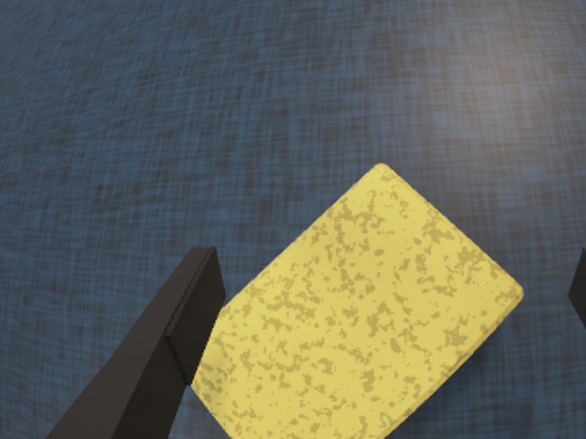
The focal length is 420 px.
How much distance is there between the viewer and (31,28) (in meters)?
0.291

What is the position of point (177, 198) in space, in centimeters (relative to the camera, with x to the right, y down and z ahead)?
(-5.3, -0.9, 18.7)

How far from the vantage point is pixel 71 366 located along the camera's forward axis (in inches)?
7.01

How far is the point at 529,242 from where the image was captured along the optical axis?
13.8 cm

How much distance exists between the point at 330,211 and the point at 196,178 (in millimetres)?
80

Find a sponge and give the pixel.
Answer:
(348, 333)

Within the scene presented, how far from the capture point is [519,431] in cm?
11.9

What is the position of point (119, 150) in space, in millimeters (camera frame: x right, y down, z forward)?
(-92, -34, 207)

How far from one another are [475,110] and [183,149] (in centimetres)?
13.5

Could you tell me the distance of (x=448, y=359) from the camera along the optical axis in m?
0.109

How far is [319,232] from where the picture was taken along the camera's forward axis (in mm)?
131

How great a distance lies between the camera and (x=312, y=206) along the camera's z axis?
0.167 meters

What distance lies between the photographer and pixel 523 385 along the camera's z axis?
124mm

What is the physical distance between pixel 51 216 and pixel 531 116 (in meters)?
0.247
